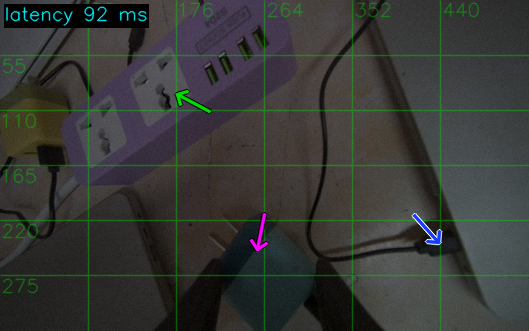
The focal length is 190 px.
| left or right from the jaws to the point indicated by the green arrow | Left |
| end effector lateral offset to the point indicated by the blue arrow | Right by 3.3 inches |
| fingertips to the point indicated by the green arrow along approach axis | 1.9 inches |
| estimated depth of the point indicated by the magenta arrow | 3.5 inches |
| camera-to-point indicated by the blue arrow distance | 3.6 inches |
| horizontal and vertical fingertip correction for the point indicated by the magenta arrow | Left by 0.2 inches, up by 0.5 inches |
